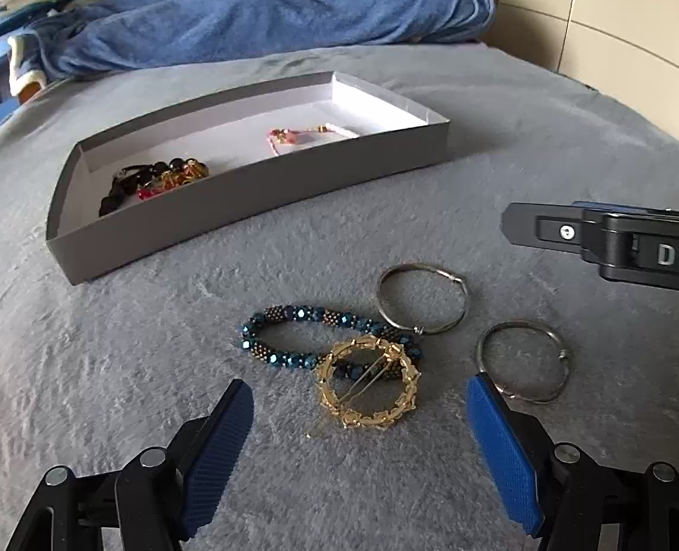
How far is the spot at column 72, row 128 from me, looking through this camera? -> approx. 16.6 inches
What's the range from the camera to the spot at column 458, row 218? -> approx. 8.9 inches
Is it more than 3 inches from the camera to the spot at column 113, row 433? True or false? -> true
